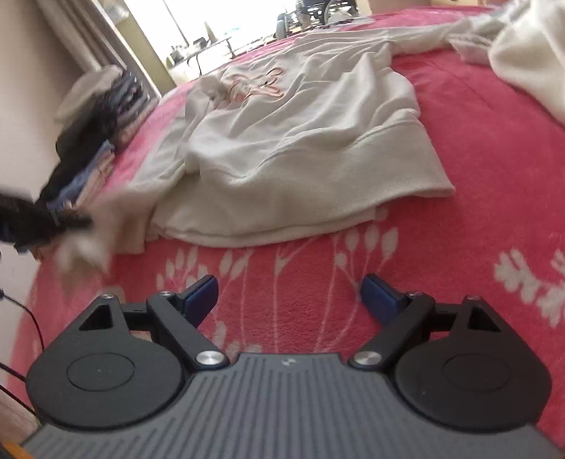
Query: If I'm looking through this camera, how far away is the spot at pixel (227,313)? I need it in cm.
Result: I'd estimate 18.3 cm.
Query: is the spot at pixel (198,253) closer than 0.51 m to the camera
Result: Yep.
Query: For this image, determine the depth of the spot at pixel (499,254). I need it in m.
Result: The depth is 0.127 m.
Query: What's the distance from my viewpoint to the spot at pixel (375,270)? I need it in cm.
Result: Estimated at 15.9 cm.
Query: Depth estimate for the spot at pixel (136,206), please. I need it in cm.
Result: The camera is 25.1 cm from the spot at pixel (136,206).
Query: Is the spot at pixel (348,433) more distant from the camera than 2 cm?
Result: Yep.
